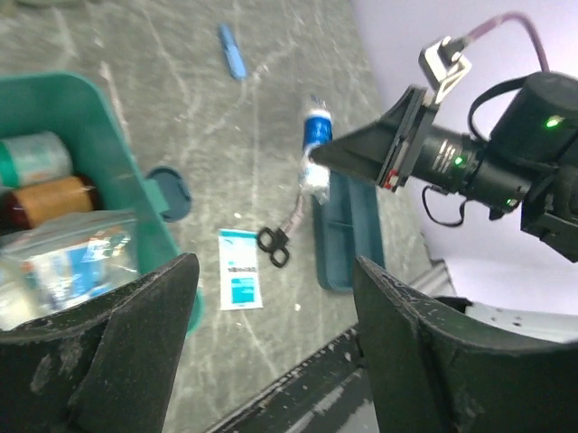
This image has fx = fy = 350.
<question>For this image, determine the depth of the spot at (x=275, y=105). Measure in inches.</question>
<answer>22.7 inches</answer>
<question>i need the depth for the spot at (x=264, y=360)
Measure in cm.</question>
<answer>45.8 centimeters</answer>
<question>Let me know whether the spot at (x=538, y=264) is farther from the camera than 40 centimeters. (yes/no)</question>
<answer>Yes</answer>
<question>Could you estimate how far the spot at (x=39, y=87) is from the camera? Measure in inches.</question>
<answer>10.3 inches</answer>
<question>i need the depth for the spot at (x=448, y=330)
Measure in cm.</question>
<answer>7.3 centimeters</answer>
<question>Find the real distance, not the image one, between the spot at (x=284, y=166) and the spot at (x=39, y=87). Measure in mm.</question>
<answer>350 millimeters</answer>
